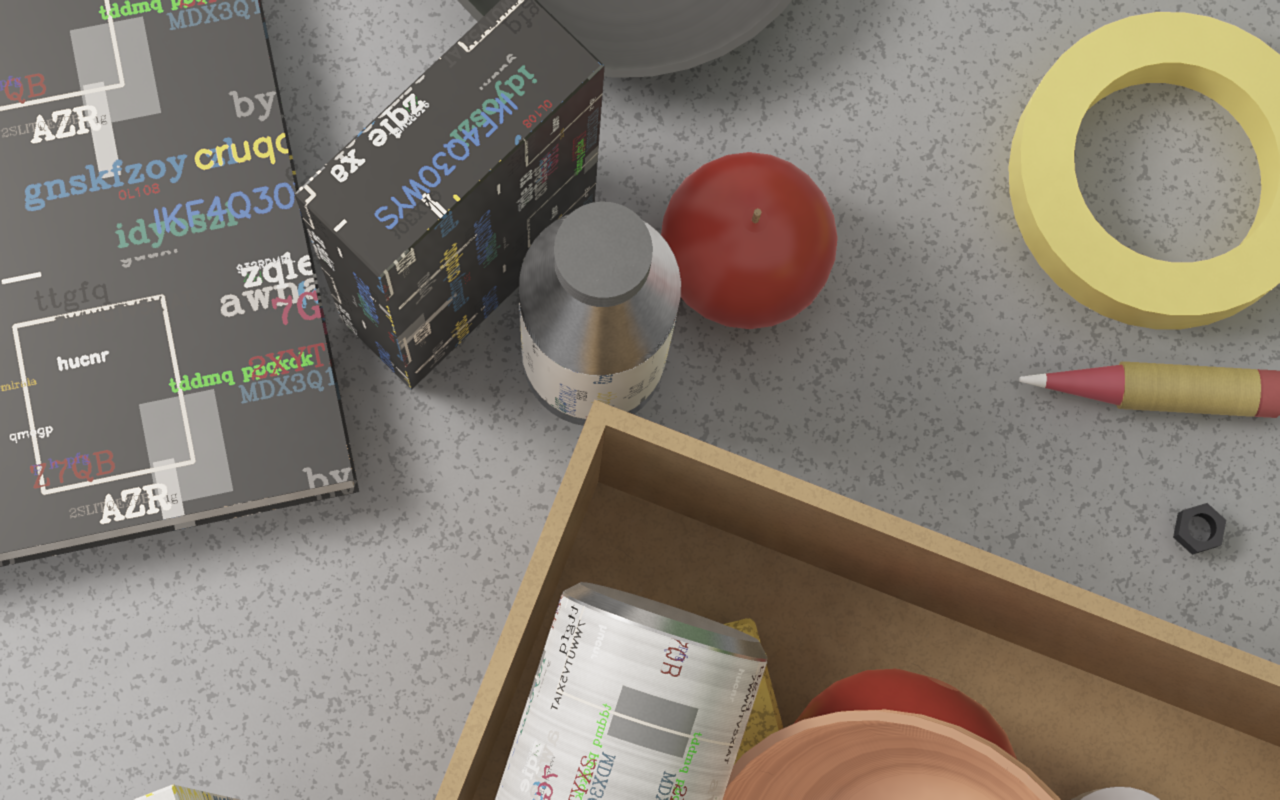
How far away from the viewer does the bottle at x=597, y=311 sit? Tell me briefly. Maybe 30.2in.
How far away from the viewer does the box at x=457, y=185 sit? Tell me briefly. Maybe 29.0in.
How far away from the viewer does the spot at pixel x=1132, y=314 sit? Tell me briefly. Maybe 35.5in.
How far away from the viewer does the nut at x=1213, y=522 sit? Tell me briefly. Maybe 35.3in.
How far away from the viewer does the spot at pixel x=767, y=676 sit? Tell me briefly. Maybe 33.8in.
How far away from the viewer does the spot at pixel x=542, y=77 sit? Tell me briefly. Maybe 29.3in.
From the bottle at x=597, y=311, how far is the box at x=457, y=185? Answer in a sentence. I'd say 2.5in.
